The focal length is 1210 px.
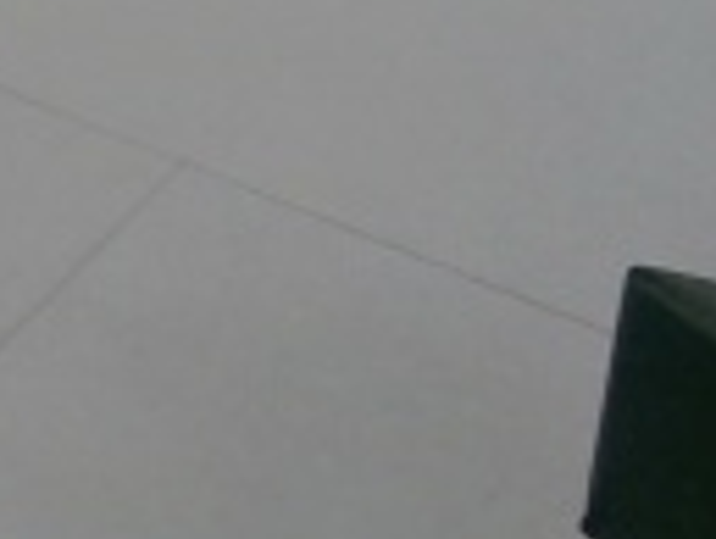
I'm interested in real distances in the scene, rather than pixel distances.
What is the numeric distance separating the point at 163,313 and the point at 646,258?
0.230 ft

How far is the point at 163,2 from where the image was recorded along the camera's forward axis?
0.229 metres

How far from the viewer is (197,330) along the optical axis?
0.172m

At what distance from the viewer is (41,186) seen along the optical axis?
0.625 feet

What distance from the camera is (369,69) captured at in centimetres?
21.8

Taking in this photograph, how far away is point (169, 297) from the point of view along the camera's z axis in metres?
0.176

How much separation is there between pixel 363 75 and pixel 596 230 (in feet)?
0.162

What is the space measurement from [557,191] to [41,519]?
96 millimetres

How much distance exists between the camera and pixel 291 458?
0.518 feet

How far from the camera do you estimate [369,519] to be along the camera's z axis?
0.502 feet

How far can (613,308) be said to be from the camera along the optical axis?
18.2 centimetres

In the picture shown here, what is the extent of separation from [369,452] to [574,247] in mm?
50

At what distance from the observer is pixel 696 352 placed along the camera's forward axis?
0.303 ft

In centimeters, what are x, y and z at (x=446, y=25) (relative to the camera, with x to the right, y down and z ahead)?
(1.5, -4.4, 22.9)

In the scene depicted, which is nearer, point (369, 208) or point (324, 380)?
point (324, 380)

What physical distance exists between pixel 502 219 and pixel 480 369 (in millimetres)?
31

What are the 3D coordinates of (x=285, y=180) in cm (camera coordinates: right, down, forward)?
(-1.2, -1.4, 19.6)

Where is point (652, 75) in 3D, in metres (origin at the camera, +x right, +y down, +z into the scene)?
(0.047, -0.033, 0.221)
